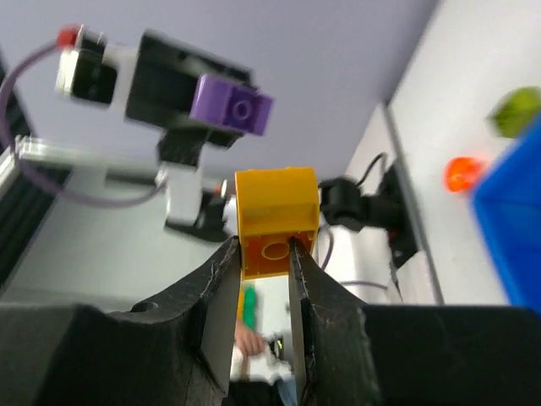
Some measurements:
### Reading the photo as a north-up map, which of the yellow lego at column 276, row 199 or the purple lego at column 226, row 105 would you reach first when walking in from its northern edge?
the purple lego

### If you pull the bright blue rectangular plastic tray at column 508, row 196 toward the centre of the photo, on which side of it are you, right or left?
left

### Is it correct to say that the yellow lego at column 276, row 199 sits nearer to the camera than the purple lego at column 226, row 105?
yes

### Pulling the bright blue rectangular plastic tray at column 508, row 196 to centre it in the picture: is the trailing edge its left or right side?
right

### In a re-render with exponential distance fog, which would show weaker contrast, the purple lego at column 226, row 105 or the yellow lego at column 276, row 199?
the purple lego

